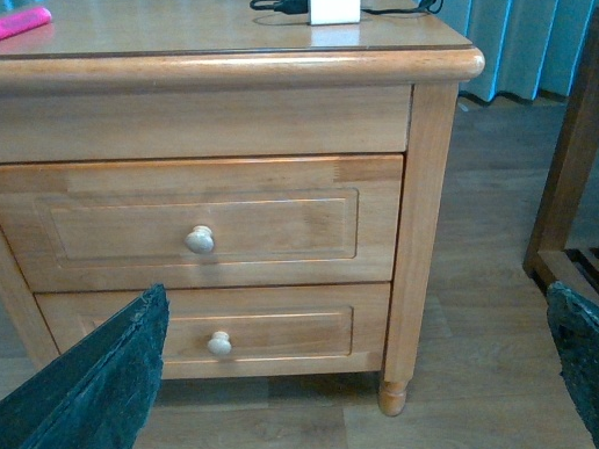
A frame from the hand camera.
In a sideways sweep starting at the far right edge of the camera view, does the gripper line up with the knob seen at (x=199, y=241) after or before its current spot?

After

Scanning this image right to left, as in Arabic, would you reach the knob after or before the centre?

After

